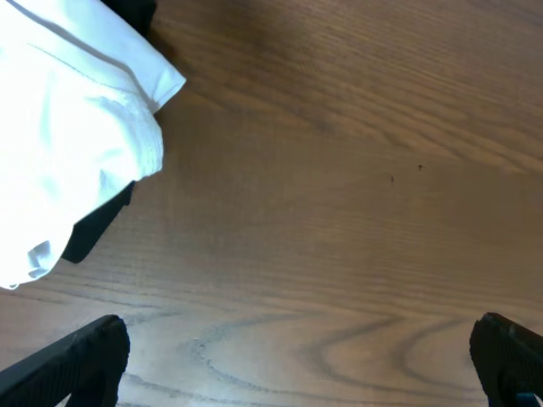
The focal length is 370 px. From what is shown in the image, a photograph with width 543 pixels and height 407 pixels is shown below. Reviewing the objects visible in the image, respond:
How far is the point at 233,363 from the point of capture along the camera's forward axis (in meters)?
0.33

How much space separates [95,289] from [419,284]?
1.020 feet

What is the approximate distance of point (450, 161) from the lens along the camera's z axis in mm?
400

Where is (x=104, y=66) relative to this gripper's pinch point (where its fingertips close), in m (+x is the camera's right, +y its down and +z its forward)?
(-0.111, -0.120, 0.144)

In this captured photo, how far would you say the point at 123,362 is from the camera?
99 millimetres

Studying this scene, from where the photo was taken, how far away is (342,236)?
0.36 meters

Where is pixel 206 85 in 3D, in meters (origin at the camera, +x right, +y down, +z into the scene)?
(-0.058, -0.106, 0.335)

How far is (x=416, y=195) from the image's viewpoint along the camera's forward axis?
387 millimetres

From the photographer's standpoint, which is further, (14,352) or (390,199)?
(390,199)

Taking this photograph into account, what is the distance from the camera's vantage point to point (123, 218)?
315 mm

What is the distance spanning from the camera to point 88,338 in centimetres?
8.2

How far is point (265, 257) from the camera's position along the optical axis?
343mm

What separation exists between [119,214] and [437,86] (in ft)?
1.16

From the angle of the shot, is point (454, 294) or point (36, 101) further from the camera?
point (454, 294)

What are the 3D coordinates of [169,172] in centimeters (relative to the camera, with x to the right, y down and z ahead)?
(-8.8, -2.7, 32.5)

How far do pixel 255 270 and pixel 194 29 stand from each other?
0.735 feet

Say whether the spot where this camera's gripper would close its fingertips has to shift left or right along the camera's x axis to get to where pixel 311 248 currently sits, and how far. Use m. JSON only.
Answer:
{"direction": "right", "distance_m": 0.033}

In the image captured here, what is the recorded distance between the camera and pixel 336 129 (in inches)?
14.40

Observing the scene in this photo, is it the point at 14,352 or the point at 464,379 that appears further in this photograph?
the point at 464,379

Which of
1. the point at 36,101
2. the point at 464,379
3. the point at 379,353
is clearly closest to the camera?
the point at 36,101

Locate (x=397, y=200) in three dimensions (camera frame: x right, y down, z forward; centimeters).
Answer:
(13.4, -0.3, 38.1)

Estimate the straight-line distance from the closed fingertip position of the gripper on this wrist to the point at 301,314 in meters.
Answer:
0.27

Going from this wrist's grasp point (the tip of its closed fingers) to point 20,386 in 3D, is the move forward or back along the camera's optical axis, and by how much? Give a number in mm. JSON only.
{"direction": "back", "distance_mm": 31}

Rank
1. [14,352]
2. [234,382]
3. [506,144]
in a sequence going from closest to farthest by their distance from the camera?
1. [14,352]
2. [234,382]
3. [506,144]

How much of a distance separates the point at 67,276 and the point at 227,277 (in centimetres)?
12.7

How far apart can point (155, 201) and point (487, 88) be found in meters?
0.39

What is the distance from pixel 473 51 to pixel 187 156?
35.2cm
